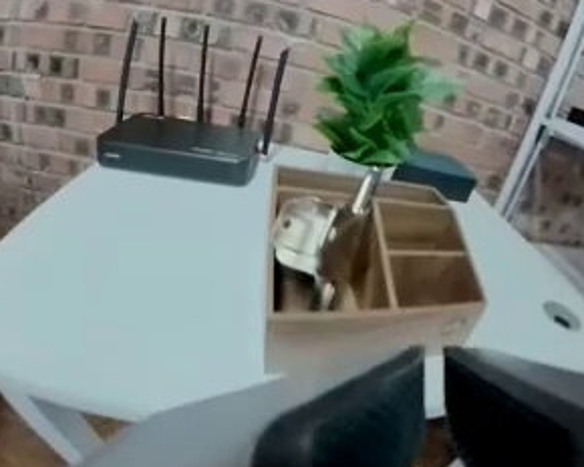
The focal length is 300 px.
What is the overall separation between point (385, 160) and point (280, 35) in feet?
1.302

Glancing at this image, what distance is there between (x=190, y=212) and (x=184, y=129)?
203mm

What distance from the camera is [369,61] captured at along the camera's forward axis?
1.089 ft

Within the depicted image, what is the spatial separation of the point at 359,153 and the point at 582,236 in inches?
42.60

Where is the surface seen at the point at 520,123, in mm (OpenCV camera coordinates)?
(589, -297, 613)

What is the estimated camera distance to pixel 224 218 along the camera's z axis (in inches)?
16.66

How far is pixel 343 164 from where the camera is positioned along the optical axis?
1.399 ft

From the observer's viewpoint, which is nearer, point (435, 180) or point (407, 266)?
point (407, 266)

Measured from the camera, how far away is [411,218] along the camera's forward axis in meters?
0.299

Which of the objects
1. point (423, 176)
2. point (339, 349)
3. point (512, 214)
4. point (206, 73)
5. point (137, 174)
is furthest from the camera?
point (512, 214)

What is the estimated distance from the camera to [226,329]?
28.4cm

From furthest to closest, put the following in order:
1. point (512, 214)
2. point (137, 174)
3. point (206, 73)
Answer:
point (512, 214)
point (206, 73)
point (137, 174)

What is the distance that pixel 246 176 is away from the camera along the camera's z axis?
1.635ft

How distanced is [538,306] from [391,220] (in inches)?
10.47

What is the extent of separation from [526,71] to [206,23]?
765 millimetres

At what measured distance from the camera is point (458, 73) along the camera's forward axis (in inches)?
22.44

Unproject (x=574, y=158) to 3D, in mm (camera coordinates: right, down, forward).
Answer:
(851, -229, 638)

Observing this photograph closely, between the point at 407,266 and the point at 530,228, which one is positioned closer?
the point at 407,266

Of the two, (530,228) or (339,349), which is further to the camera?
(530,228)

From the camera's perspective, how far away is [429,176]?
1.849ft

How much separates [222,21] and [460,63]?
1.749ft

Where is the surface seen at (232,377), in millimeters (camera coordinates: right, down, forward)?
(-51, 112, 245)

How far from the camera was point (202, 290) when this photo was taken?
1.039ft
